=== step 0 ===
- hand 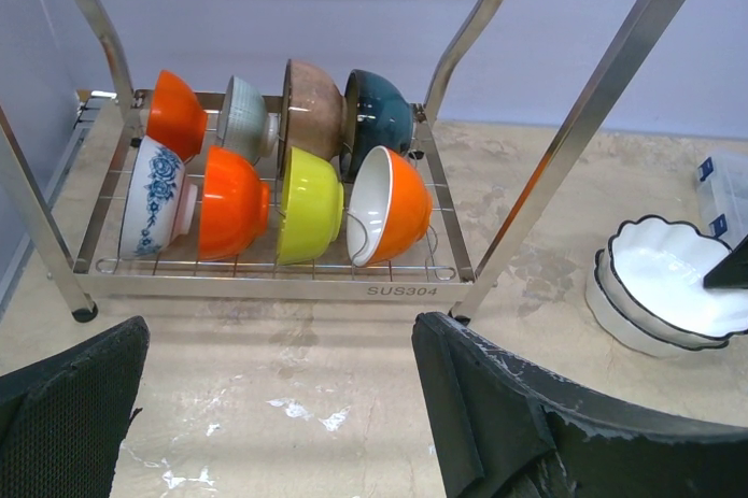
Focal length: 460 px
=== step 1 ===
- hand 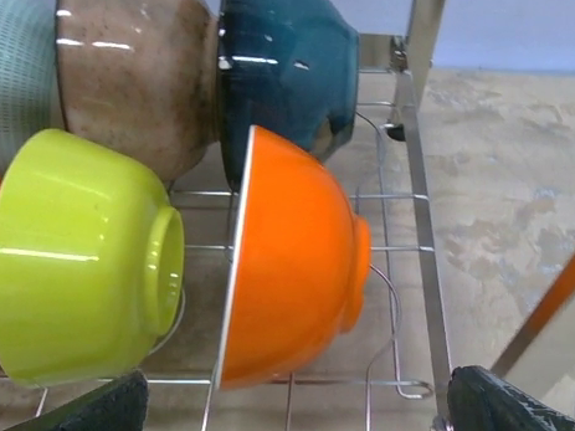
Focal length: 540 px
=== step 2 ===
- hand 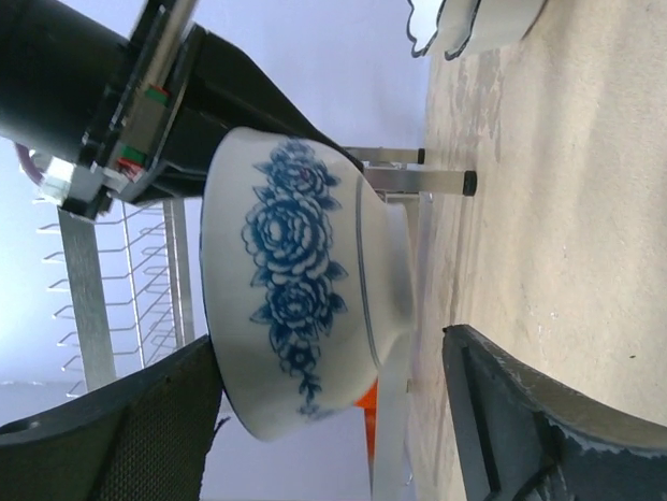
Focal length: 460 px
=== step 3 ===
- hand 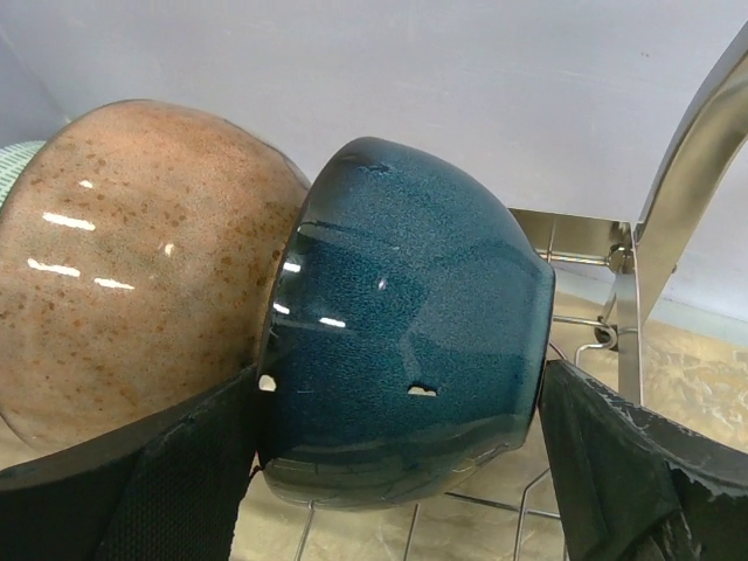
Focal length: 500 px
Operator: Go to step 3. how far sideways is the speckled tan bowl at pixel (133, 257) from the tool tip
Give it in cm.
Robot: Left by 6.9 cm
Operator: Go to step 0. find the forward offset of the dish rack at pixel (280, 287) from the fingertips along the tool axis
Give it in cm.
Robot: 17.2 cm
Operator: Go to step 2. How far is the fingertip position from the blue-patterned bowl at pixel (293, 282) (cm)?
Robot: 2.9 cm
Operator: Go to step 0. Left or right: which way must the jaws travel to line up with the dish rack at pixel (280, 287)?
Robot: Left
